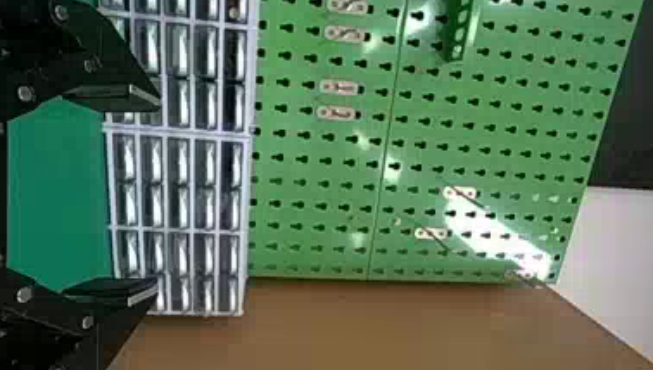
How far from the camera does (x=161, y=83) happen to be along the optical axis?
21.83 inches

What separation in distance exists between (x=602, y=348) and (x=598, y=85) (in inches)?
21.59

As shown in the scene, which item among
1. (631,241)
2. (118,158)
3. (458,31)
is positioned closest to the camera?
(118,158)

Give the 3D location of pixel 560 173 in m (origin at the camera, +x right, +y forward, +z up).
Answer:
(0.536, 0.859, 0.026)

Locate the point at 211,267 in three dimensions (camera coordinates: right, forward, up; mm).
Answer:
(-203, 651, -145)

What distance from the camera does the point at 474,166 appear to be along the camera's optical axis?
2.722ft

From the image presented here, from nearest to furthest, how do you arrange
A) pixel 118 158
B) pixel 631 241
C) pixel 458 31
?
pixel 118 158 → pixel 458 31 → pixel 631 241

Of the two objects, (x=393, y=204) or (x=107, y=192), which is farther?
(x=393, y=204)

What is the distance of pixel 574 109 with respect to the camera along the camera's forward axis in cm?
81.9

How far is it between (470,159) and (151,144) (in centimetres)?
64.0

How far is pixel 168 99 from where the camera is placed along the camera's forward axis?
0.565 m

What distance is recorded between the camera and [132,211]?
598 mm

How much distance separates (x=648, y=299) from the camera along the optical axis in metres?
1.207

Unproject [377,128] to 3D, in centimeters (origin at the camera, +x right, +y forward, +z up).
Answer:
(10.5, 78.0, 11.6)

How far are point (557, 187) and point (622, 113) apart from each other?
0.362 metres

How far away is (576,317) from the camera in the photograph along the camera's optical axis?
849 millimetres

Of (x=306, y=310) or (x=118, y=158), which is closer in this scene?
(x=118, y=158)

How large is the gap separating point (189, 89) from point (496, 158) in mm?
647

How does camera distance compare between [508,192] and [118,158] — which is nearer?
[118,158]

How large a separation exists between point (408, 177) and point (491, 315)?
14.05 inches

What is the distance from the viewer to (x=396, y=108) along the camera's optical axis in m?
0.773

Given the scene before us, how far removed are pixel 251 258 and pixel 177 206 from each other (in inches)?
10.26

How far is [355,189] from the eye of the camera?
0.813 metres
